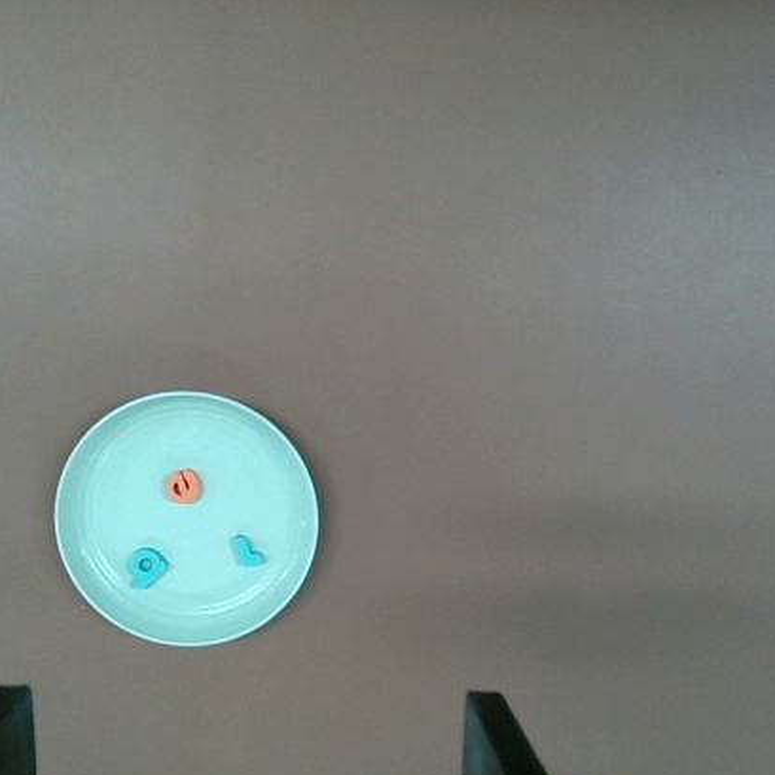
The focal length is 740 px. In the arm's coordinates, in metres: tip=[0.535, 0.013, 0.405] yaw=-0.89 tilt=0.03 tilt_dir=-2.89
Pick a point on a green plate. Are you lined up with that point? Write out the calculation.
Green plate: at (91, 552)
Spot straight below the gripper: (289, 449)
Gap right in the picture ~ -0.155 m
Gap up in the picture ~ -0.080 m
Picture right, in the arm's axes = (cos(yaw), sin(yaw)) = (cos(-0.89), sin(-0.89)) = (0.629, -0.777)
Picture up, in the arm's axes = (-sin(yaw), cos(yaw)) = (0.777, 0.629)
Move = gap right * picture right + gap up * picture up = -0.155 * (0.629, -0.777) + (-0.080) * (0.777, 0.629) = (-0.160, 0.070) m
Goal = tip + move = (0.535, 0.013) + (-0.160, 0.070) = (0.375, 0.083) m
Distance to move = sqrt((-0.160)**2 + 0.070**2) = 0.175 m
Lined up (within 0.02 m)? 0.175 >= 0.02, so no
